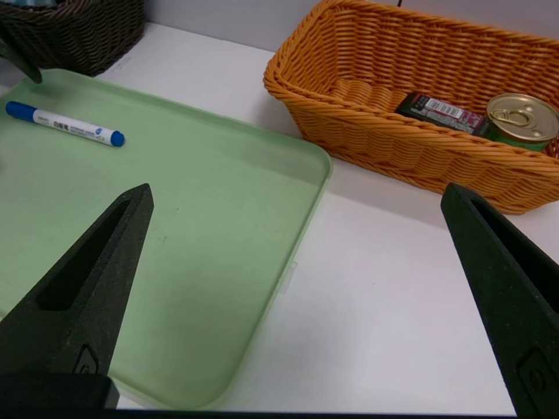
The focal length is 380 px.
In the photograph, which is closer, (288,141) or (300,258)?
(300,258)

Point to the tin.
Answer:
[523,116]

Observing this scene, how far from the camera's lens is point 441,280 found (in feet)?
1.013

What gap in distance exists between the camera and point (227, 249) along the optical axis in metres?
0.316

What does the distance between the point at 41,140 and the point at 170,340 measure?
268 millimetres

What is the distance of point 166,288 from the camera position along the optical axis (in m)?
0.291

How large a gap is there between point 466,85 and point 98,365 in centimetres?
44.9

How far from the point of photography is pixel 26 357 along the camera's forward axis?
0.060m

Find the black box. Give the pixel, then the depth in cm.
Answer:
[441,110], 35.4 cm

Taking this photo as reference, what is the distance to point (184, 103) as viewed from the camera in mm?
437

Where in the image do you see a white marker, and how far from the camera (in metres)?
[64,123], 0.383 metres

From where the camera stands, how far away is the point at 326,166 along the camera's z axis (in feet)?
1.217

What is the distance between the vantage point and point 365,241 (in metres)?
0.329

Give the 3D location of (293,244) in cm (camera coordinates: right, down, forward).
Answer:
(1.2, 3.0, 32.0)

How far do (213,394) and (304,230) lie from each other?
0.481ft

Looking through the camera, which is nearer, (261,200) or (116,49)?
(261,200)

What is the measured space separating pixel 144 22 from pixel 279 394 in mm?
500

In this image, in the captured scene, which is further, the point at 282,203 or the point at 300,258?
the point at 282,203

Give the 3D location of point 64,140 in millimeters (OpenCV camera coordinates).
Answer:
(-227, -73, 388)

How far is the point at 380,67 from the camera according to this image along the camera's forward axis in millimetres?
443
